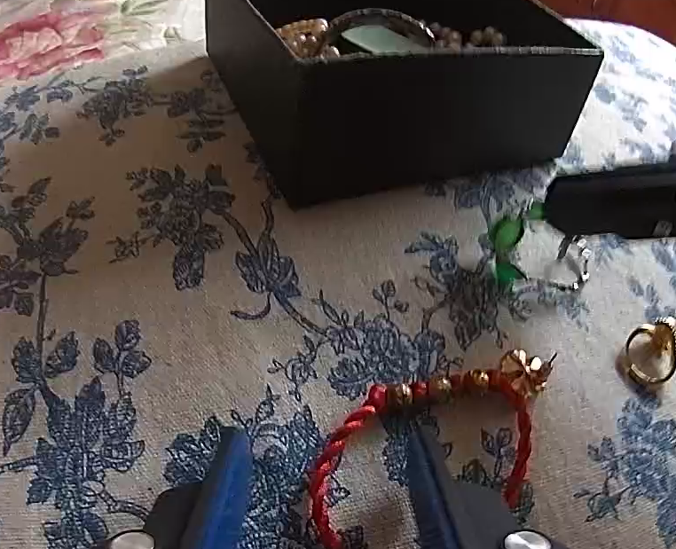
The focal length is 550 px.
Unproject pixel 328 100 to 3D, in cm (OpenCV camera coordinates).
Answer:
(-0.3, -5.1, 15.4)

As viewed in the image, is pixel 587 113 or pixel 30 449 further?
pixel 587 113

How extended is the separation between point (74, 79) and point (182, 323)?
161 mm

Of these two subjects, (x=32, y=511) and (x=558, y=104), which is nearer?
(x=32, y=511)

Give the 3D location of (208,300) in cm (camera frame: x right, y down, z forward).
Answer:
(-3.8, 0.7, 15.7)

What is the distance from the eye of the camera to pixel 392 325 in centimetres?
15.8

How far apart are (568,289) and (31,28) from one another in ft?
3.664

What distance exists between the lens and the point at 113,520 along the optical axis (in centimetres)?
11.2

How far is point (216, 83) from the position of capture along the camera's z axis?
0.235 metres

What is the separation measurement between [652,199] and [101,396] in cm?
16.1

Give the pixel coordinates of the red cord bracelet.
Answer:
(321, 490)

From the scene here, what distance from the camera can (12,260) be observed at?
0.159 m

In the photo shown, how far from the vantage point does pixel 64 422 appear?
0.126m

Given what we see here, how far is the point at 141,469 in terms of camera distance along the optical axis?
12.1 centimetres

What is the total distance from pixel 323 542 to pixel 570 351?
9.6 centimetres

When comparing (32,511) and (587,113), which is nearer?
(32,511)

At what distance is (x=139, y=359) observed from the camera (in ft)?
0.463

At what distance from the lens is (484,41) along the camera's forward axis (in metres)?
0.239
